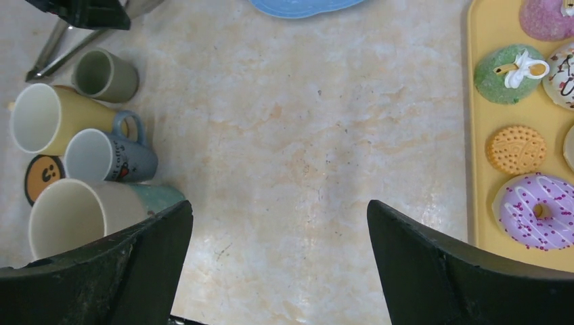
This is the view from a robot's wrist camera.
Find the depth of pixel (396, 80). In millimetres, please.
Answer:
326
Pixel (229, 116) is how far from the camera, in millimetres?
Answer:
379
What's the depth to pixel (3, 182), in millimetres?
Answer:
481
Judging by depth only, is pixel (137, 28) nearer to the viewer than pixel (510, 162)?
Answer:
nope
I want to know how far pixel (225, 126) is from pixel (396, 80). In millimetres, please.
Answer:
215
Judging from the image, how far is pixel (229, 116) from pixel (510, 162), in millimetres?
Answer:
313
